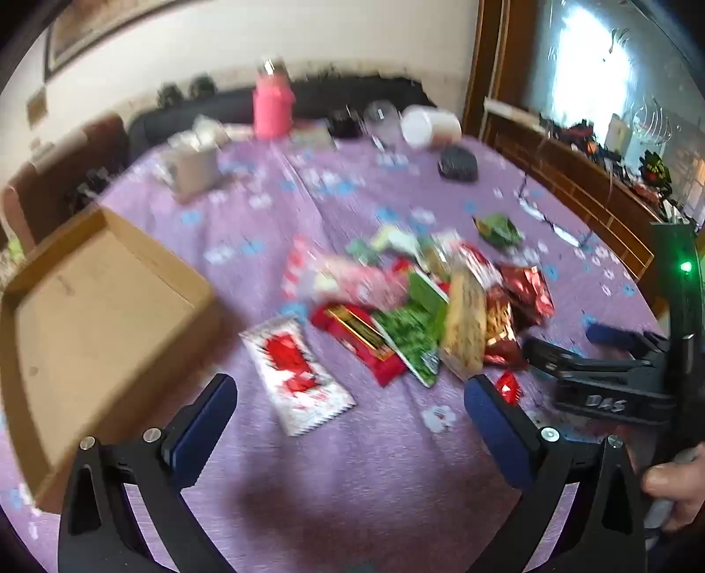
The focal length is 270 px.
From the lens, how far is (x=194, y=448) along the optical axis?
0.064 meters

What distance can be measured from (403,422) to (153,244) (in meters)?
0.242

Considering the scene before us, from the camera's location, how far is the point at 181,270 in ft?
0.579

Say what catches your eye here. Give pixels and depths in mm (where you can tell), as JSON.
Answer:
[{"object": "open cardboard box", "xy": [97, 318]}, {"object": "purple flowered tablecloth", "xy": [352, 475], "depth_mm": 119}]

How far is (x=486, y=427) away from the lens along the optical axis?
0.081m

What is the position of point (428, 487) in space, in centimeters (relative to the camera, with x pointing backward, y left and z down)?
(-11.4, -4.1, 10.2)

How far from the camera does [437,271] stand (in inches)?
8.39

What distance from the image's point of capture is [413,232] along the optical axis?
0.264 meters

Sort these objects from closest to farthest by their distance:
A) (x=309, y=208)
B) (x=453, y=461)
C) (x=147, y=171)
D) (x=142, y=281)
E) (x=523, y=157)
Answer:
(x=453, y=461)
(x=142, y=281)
(x=309, y=208)
(x=147, y=171)
(x=523, y=157)

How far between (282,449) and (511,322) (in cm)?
16.4

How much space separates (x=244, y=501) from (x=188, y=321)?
0.104 metres

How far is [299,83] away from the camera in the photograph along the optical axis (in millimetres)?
1155

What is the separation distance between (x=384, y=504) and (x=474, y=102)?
184.7cm

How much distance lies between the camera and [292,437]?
5.16 inches

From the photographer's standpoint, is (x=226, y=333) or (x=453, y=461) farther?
(x=226, y=333)

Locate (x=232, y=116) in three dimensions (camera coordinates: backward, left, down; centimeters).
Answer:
(-109.4, 62.3, -94.2)

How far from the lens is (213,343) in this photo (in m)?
0.168

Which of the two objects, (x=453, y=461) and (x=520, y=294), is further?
(x=520, y=294)
